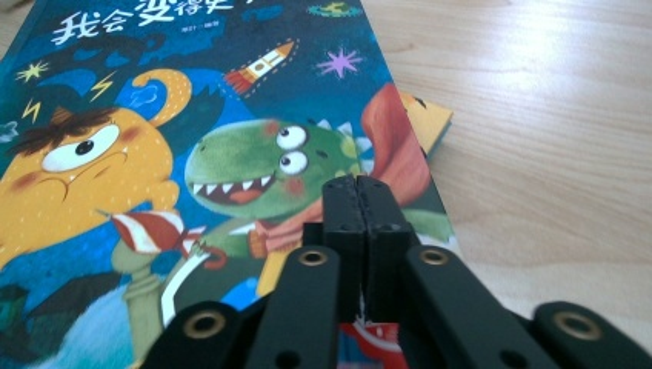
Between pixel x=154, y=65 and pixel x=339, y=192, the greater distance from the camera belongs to pixel x=154, y=65.
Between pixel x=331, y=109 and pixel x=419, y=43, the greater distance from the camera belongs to pixel x=419, y=43.
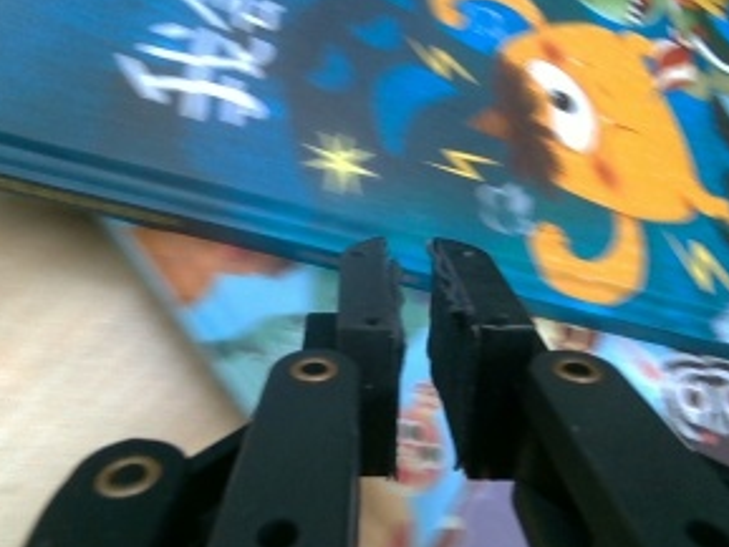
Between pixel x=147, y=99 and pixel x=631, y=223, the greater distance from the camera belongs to pixel x=631, y=223.
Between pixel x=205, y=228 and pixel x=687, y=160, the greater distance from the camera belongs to pixel x=687, y=160.
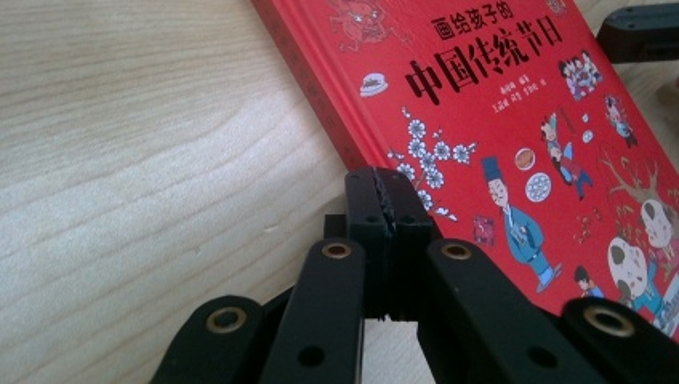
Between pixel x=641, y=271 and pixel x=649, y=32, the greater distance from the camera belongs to pixel x=649, y=32.
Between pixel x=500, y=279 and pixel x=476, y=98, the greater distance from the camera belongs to pixel x=476, y=98.
